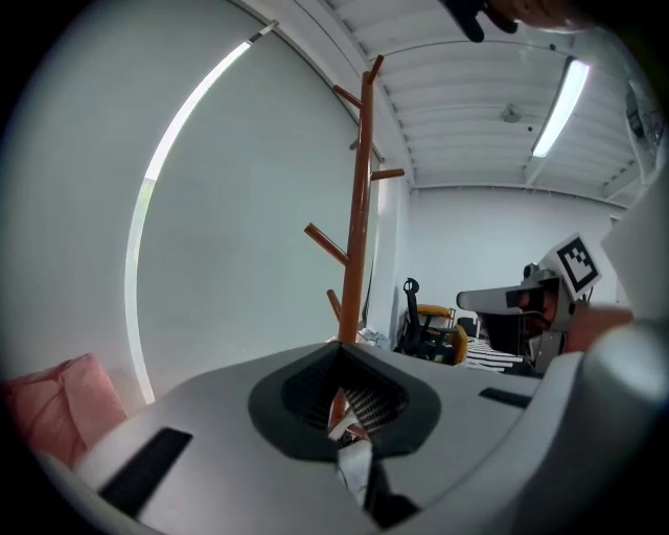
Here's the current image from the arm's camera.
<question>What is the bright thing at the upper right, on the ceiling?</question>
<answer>It is a long white light fixture that is switched on.</answer>
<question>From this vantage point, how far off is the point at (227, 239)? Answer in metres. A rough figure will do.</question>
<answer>about 0.49 m</answer>
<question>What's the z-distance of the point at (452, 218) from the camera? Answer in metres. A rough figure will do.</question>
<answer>about 2.26 m</answer>
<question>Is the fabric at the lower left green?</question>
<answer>No, the fabric at the lower left is pink.</answer>
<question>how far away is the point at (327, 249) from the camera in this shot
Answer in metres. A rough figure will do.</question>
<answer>about 0.25 m</answer>
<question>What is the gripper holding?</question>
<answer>It doesn't clearly appear to be holding anything.</answer>
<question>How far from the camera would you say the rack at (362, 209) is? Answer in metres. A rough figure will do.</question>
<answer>about 0.26 m</answer>
